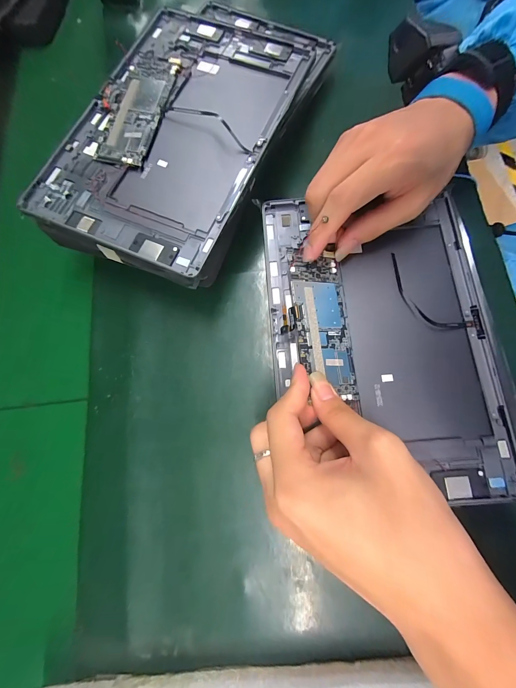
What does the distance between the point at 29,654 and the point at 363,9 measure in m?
1.25

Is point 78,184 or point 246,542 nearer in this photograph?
point 246,542

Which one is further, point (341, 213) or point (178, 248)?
point (178, 248)

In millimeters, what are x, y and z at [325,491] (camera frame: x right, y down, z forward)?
(32, 69, 128)

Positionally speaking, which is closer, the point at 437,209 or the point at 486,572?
the point at 486,572

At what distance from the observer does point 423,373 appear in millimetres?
227

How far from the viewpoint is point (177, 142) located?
25.2 centimetres

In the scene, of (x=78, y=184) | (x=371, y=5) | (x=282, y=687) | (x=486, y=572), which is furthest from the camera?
(x=371, y=5)

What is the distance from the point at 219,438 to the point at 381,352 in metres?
0.16

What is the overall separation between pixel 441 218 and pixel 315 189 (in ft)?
0.42

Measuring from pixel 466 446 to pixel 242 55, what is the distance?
1.277 feet

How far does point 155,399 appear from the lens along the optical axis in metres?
0.24

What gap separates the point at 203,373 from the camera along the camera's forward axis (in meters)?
0.25

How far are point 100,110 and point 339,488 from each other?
356mm

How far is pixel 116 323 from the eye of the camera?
0.856 feet

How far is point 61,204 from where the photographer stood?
0.24 m

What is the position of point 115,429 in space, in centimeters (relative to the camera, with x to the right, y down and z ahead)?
(-12.0, 7.2, 23.9)

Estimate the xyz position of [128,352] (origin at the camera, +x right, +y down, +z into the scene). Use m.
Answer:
(-0.117, 0.008, 0.256)

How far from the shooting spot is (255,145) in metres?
0.24

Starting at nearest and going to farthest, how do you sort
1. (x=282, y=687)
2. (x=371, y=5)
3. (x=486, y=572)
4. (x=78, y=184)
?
(x=486, y=572) < (x=282, y=687) < (x=78, y=184) < (x=371, y=5)

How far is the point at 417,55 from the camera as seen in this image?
0.707ft

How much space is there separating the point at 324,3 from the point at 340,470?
0.58 m

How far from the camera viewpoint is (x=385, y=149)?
179 mm
